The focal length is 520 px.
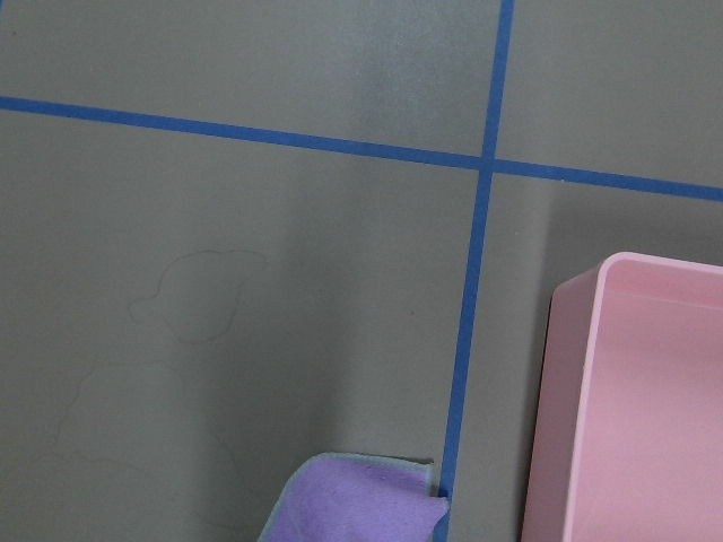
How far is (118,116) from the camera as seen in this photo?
1.326 ft

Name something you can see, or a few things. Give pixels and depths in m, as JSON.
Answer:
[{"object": "pink bin", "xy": [633, 408], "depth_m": 0.371}]

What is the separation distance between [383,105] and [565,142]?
13.9 cm

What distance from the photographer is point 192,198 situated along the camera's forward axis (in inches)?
15.61

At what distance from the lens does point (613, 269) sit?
0.306 metres

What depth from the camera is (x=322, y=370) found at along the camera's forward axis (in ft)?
1.254

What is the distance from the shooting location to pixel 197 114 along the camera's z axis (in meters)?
0.403

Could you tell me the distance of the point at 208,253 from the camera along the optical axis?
0.392 meters

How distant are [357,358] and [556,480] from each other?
0.153 m

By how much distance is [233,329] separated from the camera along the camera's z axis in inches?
15.23

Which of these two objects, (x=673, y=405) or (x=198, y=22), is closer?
(x=673, y=405)

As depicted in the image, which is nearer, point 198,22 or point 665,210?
point 665,210

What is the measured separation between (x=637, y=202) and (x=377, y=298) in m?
0.205

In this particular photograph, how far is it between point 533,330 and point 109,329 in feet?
1.029

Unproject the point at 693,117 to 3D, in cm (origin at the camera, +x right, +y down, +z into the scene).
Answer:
(24.7, -11.4, 39.0)

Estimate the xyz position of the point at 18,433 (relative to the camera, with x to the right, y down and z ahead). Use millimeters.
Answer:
(-255, 121, 385)

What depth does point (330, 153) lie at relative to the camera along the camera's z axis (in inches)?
15.61
